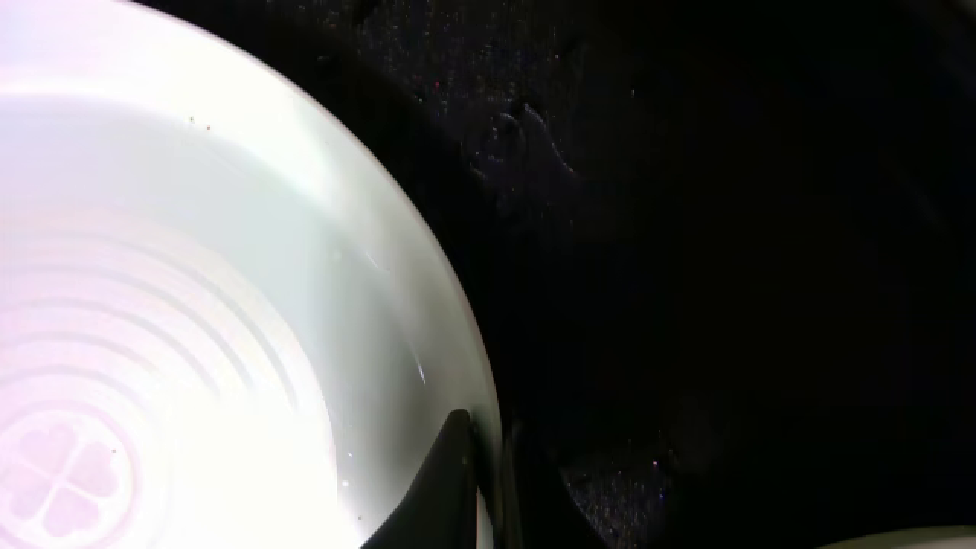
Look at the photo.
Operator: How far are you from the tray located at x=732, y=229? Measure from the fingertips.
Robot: Looks like 70 mm.
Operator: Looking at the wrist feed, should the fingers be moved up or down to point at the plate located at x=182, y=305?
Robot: Shift up, then it points at the plate located at x=182, y=305.
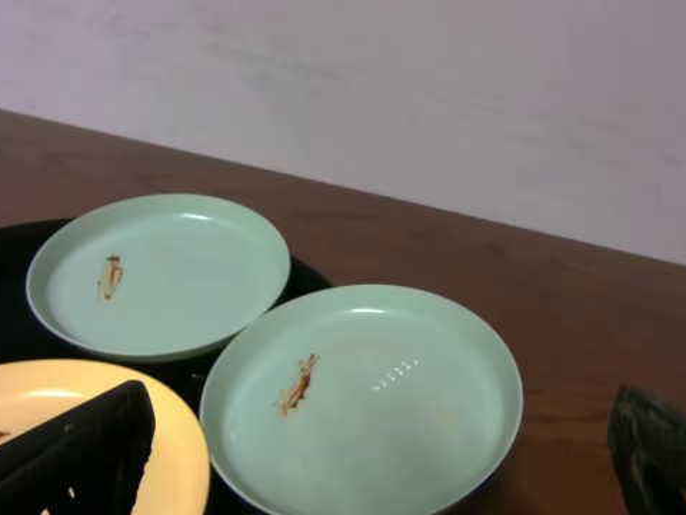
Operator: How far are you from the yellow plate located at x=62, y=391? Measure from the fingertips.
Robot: Looks like 239 mm.
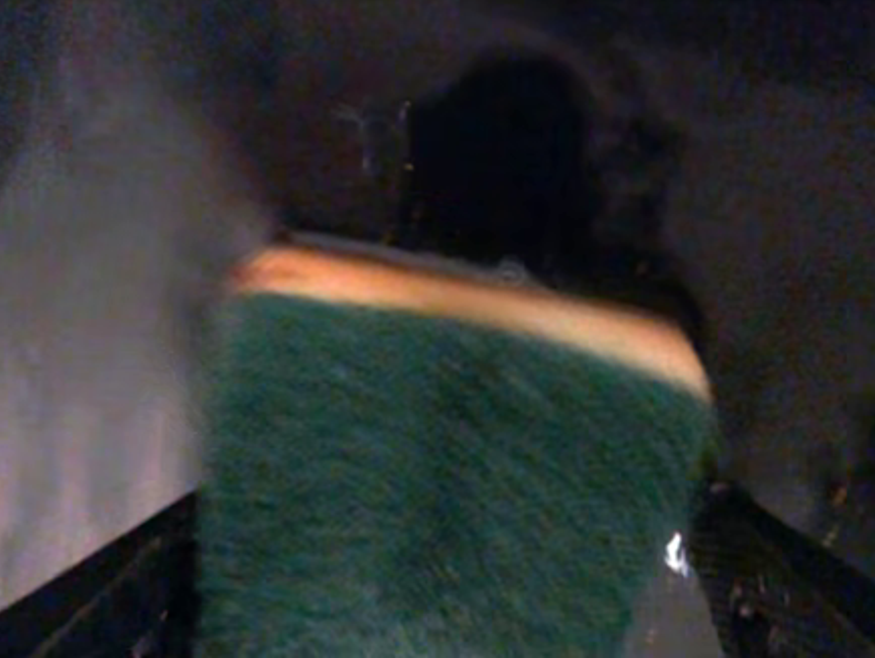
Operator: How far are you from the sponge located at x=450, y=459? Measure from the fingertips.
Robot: Looks like 21 mm.
